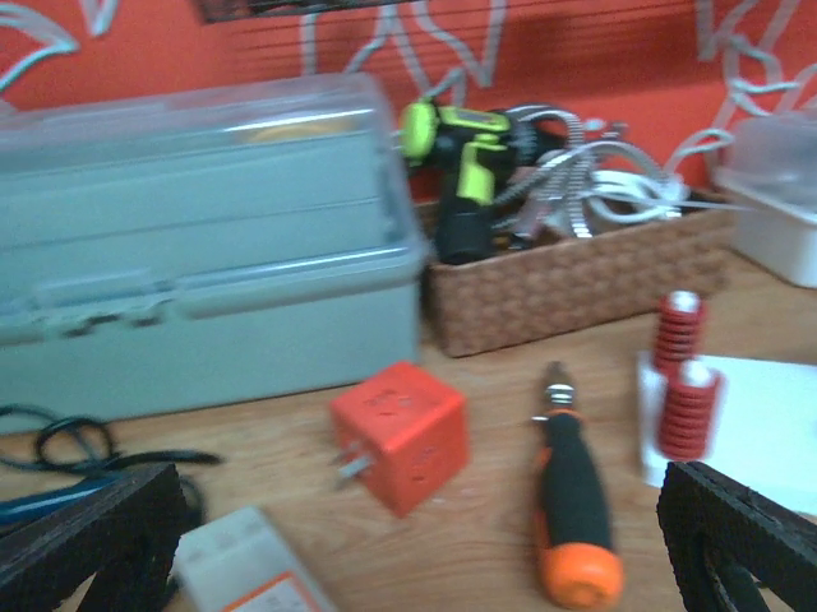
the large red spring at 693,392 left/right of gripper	right
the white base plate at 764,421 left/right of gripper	right
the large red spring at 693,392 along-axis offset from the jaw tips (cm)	14.8
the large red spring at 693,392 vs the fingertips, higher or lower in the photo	higher
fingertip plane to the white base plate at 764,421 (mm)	174
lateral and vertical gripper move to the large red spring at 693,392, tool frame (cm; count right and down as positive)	[14.5, 8.0]
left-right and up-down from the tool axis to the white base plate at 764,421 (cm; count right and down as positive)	[21.1, 12.0]
